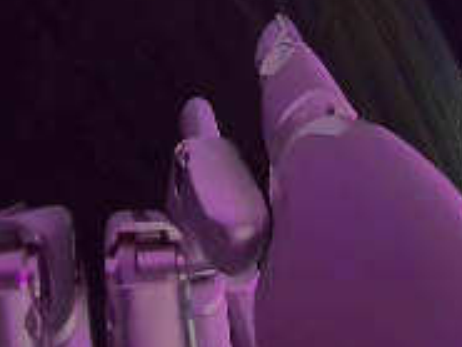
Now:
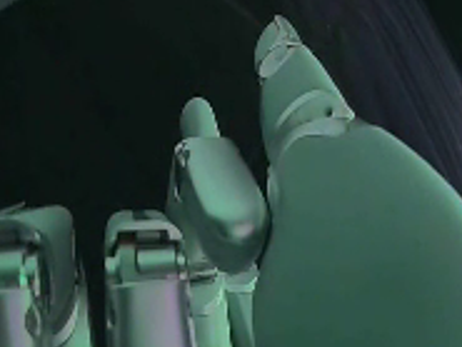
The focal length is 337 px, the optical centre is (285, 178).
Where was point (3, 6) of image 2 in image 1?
out of view
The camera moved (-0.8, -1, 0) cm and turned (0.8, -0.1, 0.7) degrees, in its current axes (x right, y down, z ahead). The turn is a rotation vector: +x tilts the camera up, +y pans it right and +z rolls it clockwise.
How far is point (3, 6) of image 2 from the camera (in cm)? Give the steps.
In image 1: out of view, so can't triangulate
Estimated depth: about 21.7 cm
